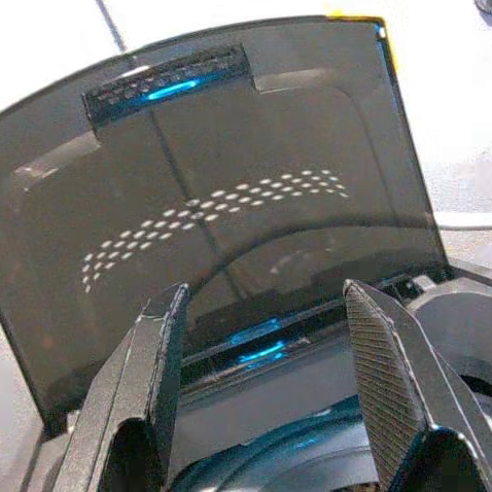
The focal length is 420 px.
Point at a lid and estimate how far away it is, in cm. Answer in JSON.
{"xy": [235, 162], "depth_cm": 37.1}
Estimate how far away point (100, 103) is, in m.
0.343
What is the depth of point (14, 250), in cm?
35.9
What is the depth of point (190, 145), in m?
0.362
